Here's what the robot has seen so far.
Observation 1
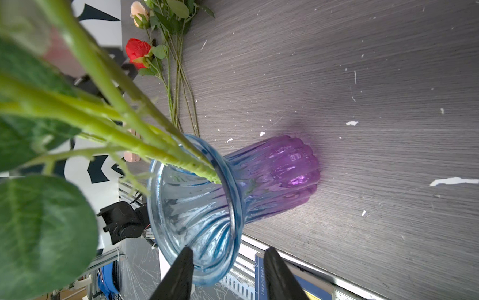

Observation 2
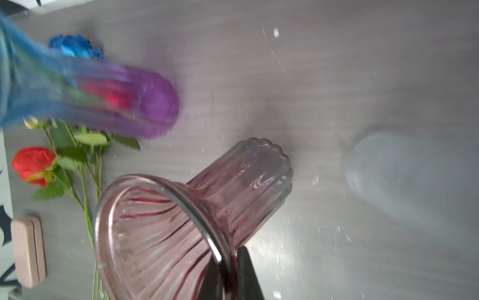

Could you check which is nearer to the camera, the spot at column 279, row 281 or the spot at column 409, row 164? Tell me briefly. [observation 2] It's the spot at column 409, row 164.
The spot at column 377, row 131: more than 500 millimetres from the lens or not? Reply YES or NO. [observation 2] NO
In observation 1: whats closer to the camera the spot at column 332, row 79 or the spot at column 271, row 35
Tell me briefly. The spot at column 332, row 79 is in front.
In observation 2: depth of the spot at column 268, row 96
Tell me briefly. 281 millimetres or so.
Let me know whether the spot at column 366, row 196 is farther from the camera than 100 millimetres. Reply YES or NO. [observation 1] YES
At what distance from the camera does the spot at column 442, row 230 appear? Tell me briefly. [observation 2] Somewhere near 236 millimetres.
